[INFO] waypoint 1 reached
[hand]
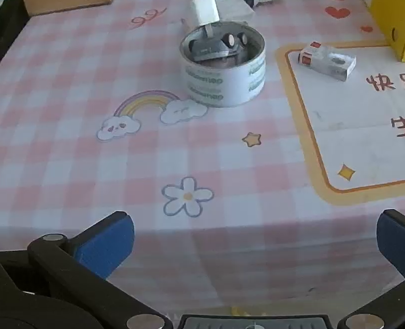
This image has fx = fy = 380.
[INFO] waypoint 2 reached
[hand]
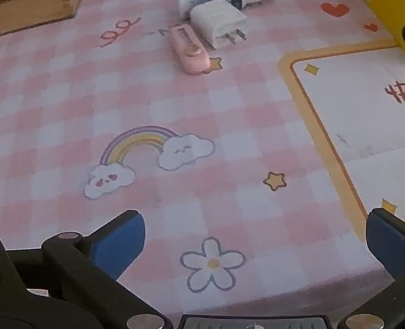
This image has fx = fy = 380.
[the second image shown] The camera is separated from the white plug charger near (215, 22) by 35.1 cm.
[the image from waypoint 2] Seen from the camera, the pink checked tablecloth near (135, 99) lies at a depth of 33.1 cm.
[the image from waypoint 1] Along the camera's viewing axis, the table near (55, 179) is 31.3 cm out.
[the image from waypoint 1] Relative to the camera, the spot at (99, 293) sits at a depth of 7.6 cm.
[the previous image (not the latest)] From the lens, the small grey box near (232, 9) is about 41.6 cm away.
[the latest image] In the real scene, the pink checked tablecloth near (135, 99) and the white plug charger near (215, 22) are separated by 11.0 cm, point to point.
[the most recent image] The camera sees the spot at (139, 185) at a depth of 27.6 cm.
